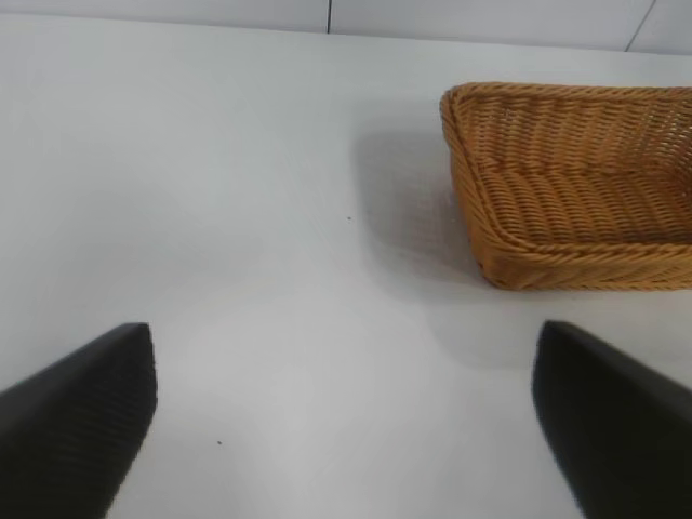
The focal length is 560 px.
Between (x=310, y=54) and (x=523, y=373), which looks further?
(x=310, y=54)

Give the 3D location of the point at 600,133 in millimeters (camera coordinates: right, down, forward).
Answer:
(230, -103, 521)

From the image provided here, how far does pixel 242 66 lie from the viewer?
2.049ft

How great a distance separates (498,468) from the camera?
0.356 m

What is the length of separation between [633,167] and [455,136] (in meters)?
0.215

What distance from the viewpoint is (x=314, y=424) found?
14.31 inches

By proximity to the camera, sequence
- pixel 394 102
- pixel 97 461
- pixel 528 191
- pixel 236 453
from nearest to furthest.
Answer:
1. pixel 97 461
2. pixel 236 453
3. pixel 528 191
4. pixel 394 102

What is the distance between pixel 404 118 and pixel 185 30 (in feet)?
0.932

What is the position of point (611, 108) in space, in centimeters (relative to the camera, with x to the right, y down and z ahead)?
(23.1, -12.2, 50.3)

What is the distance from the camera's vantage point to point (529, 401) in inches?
15.36

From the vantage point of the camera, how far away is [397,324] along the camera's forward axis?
423 millimetres

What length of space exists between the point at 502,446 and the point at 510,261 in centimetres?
12.1

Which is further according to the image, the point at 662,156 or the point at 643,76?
the point at 643,76

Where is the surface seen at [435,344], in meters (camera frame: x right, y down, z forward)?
(0.061, 0.074, 0.415)

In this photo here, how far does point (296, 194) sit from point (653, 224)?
31.9 centimetres

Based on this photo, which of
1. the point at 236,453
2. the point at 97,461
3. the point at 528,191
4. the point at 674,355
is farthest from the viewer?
the point at 528,191

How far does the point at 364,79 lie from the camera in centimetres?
63.2

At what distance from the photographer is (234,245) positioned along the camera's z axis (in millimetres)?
459

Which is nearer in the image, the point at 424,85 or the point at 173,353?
the point at 173,353

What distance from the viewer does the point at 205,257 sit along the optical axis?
44.8cm

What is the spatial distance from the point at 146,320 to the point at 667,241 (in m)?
0.436

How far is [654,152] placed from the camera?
0.542 meters

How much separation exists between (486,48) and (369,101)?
19.7 cm
